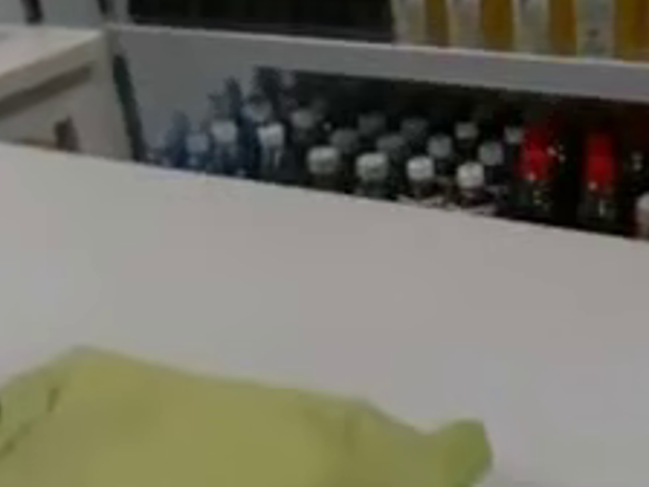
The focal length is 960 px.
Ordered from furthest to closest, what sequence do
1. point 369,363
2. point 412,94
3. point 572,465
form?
point 412,94 > point 369,363 > point 572,465

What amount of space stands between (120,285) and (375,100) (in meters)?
0.92

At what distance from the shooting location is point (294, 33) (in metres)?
1.17

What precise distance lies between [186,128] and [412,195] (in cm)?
40.0

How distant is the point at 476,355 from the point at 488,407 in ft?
0.12

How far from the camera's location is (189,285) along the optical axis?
0.49 meters

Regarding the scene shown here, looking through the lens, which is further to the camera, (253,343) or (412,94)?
(412,94)

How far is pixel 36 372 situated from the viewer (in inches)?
16.52

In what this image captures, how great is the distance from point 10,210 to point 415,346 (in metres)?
0.31

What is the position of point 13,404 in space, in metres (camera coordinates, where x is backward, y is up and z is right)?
(-0.395, -0.066, -0.125)

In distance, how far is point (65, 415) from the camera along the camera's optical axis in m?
0.40

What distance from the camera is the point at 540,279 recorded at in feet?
1.45

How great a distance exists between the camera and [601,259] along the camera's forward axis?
450mm

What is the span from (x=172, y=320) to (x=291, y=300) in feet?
0.18

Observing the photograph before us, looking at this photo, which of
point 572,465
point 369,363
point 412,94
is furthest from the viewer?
point 412,94

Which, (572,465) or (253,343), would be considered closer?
(572,465)

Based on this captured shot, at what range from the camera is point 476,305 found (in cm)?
43.1

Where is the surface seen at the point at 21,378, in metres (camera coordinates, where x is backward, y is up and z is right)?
(-0.414, -0.058, -0.127)

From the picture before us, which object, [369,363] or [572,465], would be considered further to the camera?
[369,363]

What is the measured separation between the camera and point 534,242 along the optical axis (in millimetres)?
478

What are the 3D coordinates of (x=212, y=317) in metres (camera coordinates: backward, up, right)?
(-0.455, -0.035, -0.051)

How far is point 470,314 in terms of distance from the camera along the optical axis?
0.42m

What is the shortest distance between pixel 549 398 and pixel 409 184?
81.2 cm
